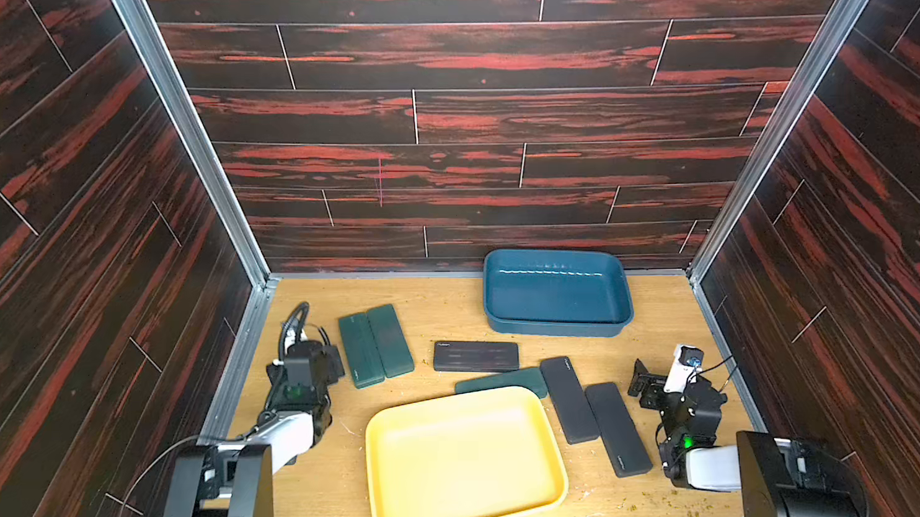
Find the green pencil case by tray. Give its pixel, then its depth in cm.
(532, 377), 102.9 cm
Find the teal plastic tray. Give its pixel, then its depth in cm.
(566, 294), 116.6 cm
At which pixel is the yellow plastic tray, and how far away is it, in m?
(459, 462), 0.887 m
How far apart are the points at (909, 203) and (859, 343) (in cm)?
22.7
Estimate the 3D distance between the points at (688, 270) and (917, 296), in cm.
60.6
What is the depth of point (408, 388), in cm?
101.2
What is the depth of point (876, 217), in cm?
71.9
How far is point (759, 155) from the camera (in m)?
0.96
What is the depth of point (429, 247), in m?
1.18
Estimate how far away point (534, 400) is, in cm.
91.6
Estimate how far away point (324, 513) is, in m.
0.85
